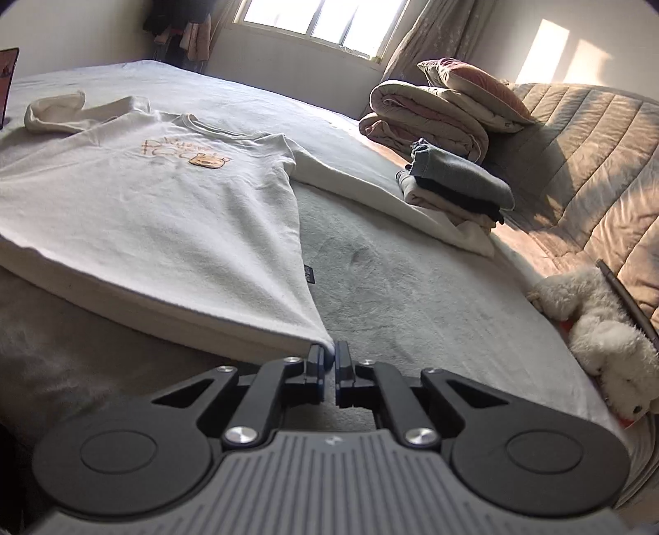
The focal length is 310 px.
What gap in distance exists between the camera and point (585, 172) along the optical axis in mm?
616

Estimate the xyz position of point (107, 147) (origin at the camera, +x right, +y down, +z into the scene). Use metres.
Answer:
(-0.286, -0.161, 0.290)

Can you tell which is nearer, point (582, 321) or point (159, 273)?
point (159, 273)

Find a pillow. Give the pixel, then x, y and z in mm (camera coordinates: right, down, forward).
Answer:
(470, 88), at (529, -704, 925)

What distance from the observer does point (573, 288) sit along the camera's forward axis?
0.377 m

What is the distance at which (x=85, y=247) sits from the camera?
0.147 m

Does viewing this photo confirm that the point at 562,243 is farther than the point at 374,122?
No

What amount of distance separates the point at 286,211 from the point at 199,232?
10.2cm

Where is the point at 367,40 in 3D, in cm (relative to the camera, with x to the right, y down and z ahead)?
(32.5, -207.2, 214.1)

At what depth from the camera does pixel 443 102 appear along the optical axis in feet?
3.211

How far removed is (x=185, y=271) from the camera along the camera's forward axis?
0.165 metres

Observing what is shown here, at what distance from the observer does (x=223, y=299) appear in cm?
15.5

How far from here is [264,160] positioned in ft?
1.302

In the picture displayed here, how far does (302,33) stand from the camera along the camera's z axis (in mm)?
2092

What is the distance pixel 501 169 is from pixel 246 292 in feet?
3.889

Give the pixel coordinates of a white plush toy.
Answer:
[606, 337]

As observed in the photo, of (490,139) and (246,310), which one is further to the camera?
(490,139)

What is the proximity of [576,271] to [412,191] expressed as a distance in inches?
13.06

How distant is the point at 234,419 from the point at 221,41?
302.5cm
